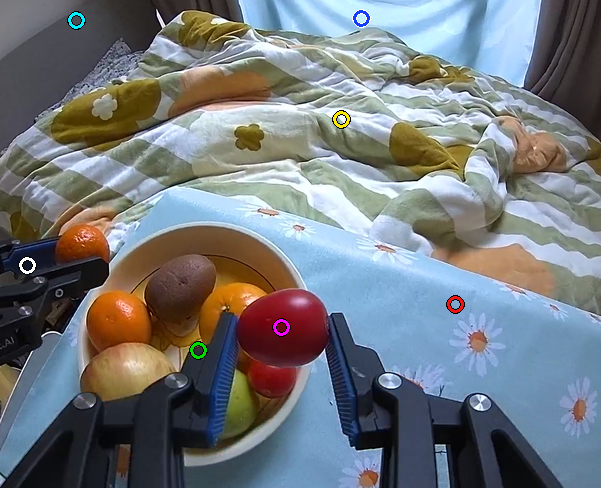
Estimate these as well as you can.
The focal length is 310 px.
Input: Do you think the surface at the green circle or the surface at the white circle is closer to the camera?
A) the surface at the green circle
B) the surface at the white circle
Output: A
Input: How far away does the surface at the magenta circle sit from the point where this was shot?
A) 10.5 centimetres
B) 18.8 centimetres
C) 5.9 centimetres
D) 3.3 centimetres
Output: A
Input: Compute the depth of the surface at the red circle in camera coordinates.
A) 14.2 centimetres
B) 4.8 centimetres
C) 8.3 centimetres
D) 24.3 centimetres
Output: D
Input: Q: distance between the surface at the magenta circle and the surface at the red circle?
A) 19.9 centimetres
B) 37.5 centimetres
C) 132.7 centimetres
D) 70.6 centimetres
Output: A
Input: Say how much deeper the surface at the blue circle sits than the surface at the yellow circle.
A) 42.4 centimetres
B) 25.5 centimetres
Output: A
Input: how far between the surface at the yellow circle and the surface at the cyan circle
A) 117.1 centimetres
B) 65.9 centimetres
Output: A
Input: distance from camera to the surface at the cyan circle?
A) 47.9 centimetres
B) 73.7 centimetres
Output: B
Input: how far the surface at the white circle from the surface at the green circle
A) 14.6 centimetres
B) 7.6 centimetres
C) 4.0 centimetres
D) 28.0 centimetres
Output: A
